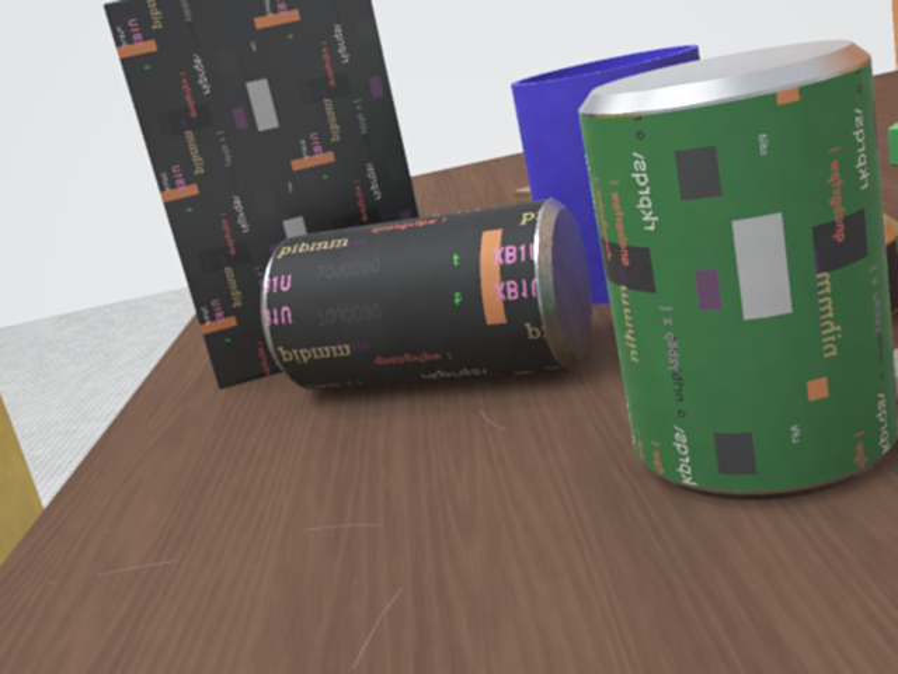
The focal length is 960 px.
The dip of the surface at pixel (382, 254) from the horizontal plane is 39°.
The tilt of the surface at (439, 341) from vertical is 14°.
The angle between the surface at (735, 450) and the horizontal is 90°.
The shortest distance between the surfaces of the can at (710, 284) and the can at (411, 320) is 1.9 in.
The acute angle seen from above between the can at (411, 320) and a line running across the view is 19°.
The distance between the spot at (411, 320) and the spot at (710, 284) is 5.8 in.
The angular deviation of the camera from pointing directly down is 73°.
